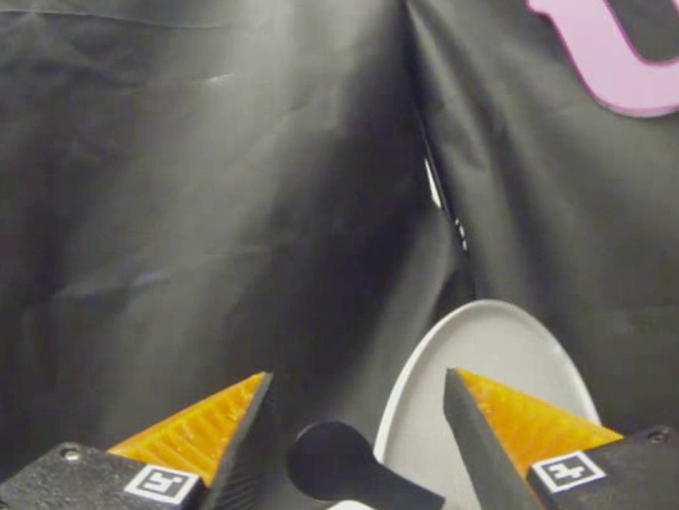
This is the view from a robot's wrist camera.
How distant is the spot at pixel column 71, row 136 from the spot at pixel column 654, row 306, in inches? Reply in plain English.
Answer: The straight-line distance between the spot at pixel column 654, row 306 and the spot at pixel column 71, row 136 is 31.2 inches.
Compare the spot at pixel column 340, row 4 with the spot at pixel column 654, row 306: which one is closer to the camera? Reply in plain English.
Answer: Looking at the spot at pixel column 340, row 4 and the spot at pixel column 654, row 306, the camera sits closer to the spot at pixel column 654, row 306.
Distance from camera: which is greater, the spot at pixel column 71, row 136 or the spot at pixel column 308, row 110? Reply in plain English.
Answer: Out of the spot at pixel column 71, row 136 and the spot at pixel column 308, row 110, the one further from the camera is the spot at pixel column 308, row 110.
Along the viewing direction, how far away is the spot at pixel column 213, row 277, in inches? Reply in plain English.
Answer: The camera sees the spot at pixel column 213, row 277 at a depth of 16.5 inches.
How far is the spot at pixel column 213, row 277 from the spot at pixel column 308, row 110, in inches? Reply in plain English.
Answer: The spot at pixel column 308, row 110 lies at a distance from the spot at pixel column 213, row 277 of about 11.2 inches.
